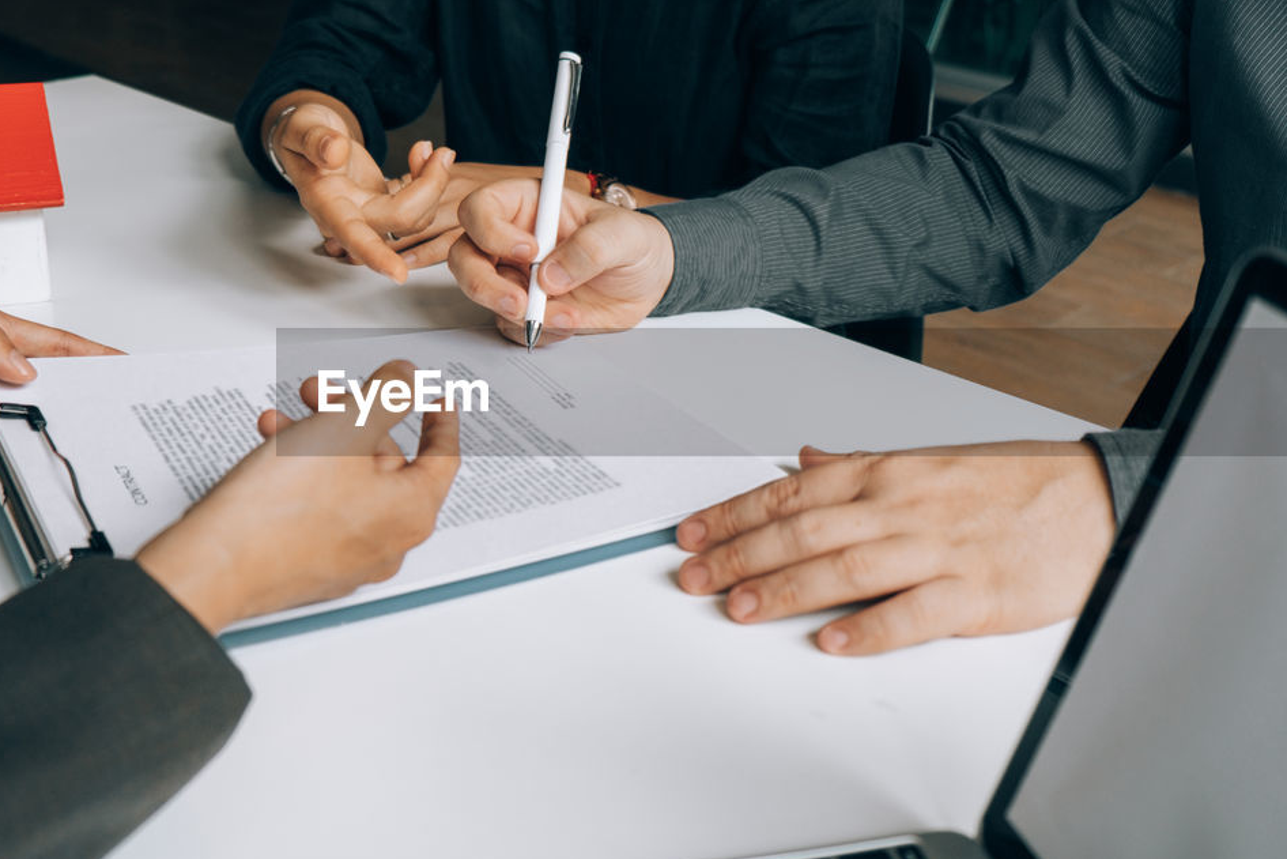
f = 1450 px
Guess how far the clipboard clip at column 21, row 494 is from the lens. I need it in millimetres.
517 mm, roughly.
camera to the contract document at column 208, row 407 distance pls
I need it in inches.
It's roughly 22.8 in from the lens.
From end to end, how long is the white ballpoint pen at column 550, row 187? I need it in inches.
About 5.2 in, I think.
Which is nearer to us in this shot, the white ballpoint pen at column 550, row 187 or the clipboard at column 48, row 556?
the clipboard
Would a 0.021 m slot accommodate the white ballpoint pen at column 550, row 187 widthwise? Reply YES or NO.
YES
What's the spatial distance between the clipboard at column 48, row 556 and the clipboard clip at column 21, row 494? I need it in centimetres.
Close to 3.8 cm.
